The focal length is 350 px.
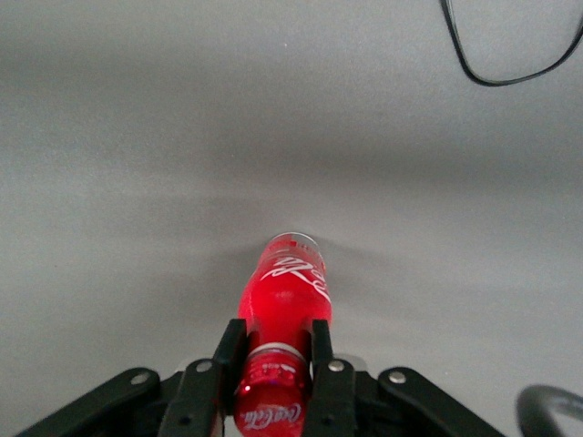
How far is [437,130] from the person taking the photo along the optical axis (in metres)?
0.281

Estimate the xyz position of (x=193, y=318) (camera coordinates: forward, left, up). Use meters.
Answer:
(0.306, 0.089, -0.087)

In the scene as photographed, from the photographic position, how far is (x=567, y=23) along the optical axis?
268 mm

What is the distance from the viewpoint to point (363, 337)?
0.306m

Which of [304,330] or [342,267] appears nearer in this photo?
[304,330]

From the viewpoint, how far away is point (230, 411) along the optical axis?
12.0 cm

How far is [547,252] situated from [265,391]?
0.284 m

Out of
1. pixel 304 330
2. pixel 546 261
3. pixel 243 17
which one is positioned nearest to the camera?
pixel 304 330

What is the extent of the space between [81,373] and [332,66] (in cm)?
34.6

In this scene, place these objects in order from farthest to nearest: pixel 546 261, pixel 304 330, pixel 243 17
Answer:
pixel 546 261 > pixel 243 17 > pixel 304 330

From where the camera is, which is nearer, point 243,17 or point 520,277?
point 243,17

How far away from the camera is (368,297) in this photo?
0.301 metres

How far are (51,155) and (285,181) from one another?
0.195 meters

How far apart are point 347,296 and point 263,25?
0.230 m

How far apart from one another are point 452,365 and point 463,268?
0.089m

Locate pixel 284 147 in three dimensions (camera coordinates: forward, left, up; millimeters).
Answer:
(285, 9, 58)

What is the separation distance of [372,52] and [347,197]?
0.115 m

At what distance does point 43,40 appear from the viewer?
0.904ft

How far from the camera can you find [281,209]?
0.292 metres

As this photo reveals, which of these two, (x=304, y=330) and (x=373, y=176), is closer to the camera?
(x=304, y=330)

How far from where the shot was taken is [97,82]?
279 mm

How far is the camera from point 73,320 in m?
0.309

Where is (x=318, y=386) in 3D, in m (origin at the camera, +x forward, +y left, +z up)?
(0.098, -0.006, -0.047)
